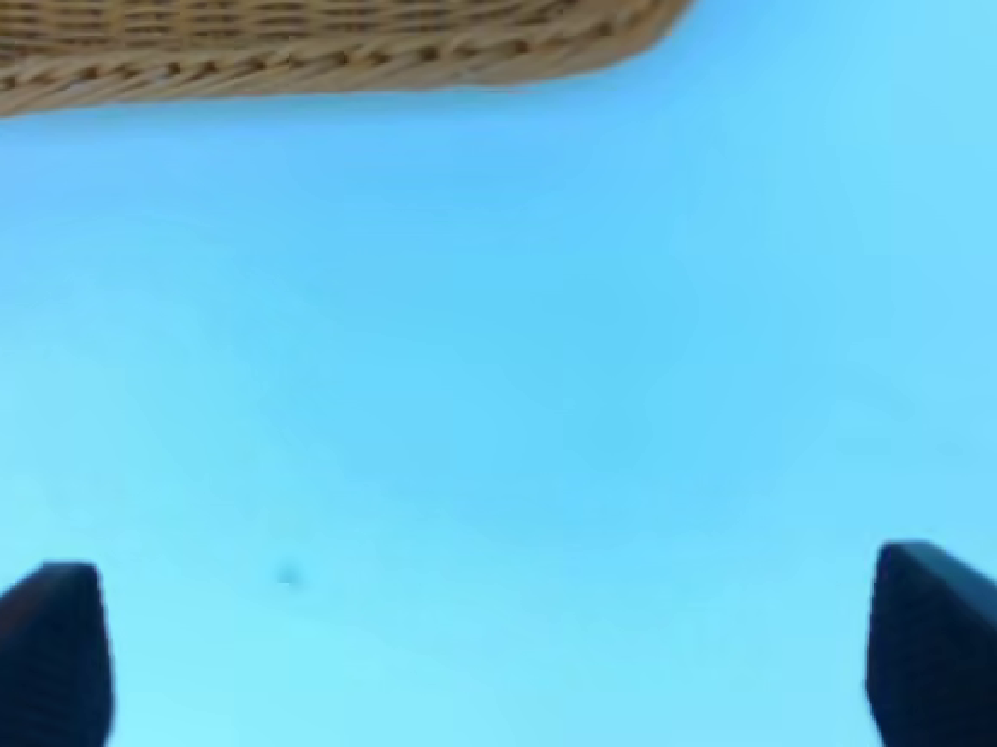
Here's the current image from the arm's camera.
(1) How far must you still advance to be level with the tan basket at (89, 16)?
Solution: 27.8 cm.
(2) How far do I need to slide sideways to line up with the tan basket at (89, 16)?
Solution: Left 12.9 cm.
